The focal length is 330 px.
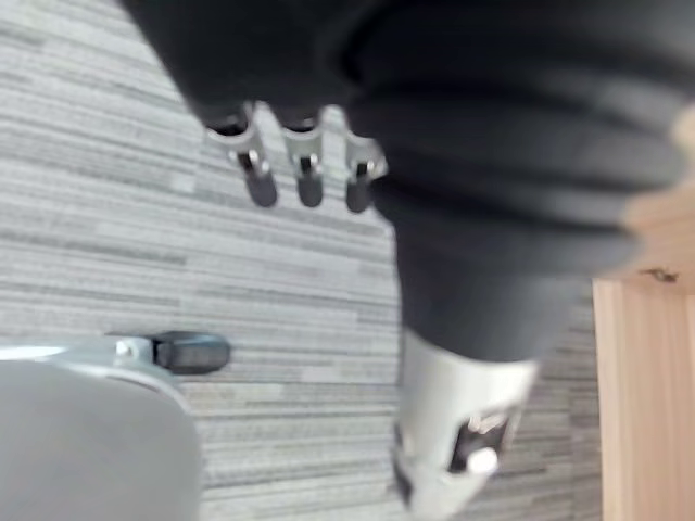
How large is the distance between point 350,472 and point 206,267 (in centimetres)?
47.2

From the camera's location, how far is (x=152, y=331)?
549mm

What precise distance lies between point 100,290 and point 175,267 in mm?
113

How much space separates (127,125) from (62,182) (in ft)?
0.47

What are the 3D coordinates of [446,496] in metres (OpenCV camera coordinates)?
(0.032, 0.081, 0.116)

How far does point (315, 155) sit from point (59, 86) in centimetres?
67.3

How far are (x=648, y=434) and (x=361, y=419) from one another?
0.80 m

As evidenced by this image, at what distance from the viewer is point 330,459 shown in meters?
0.62

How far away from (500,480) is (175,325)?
76.3 cm

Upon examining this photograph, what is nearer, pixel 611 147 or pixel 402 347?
pixel 611 147

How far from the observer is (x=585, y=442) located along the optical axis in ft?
2.80

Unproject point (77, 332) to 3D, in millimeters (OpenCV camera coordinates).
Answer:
(-435, 104, 515)

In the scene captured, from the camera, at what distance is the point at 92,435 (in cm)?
20.6

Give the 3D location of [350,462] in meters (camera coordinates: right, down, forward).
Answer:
(-0.010, 0.378, 0.631)

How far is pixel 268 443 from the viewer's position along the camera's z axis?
0.59 meters

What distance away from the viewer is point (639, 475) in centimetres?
82.5

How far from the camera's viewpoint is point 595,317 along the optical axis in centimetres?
93.7

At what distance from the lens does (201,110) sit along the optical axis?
0.230 ft

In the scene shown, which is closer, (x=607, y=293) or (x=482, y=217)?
(x=482, y=217)

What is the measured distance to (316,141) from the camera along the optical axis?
0.482ft

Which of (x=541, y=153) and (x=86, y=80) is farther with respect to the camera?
(x=86, y=80)

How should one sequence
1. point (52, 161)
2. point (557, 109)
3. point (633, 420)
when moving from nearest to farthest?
point (557, 109), point (52, 161), point (633, 420)

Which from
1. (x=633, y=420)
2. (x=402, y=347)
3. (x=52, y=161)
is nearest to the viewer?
(x=402, y=347)
